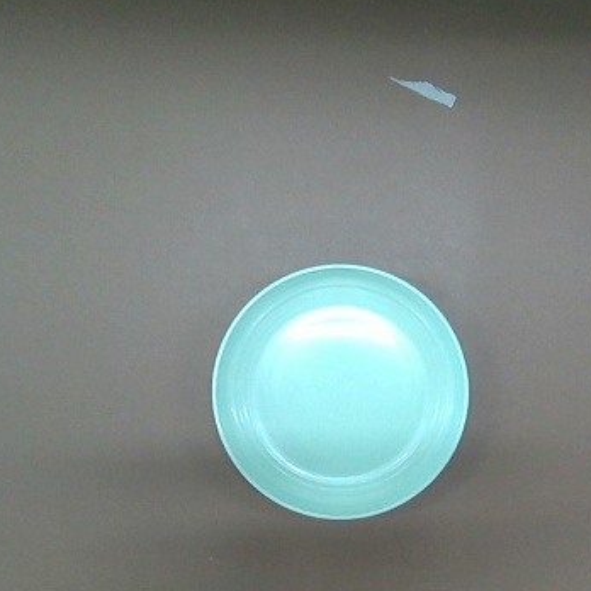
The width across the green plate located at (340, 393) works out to 19.8 centimetres.
